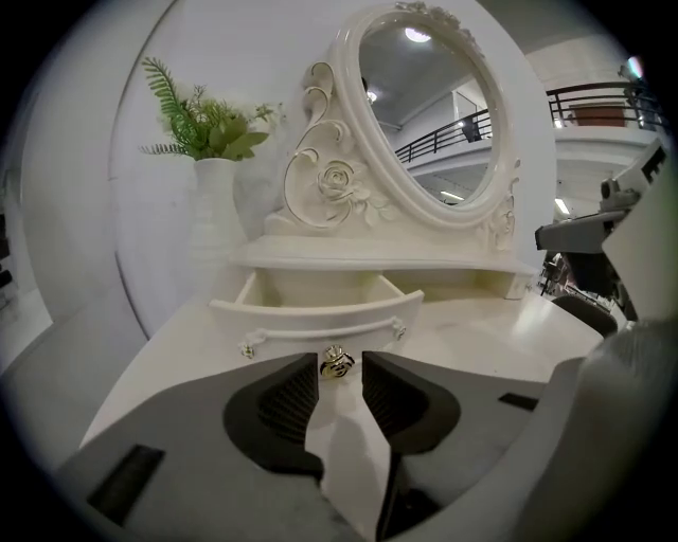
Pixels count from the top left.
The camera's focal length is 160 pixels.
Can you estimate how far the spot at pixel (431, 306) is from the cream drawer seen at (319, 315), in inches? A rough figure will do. 10
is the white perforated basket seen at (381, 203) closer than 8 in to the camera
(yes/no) Not found.
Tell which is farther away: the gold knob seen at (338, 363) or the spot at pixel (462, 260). spot at pixel (462, 260)
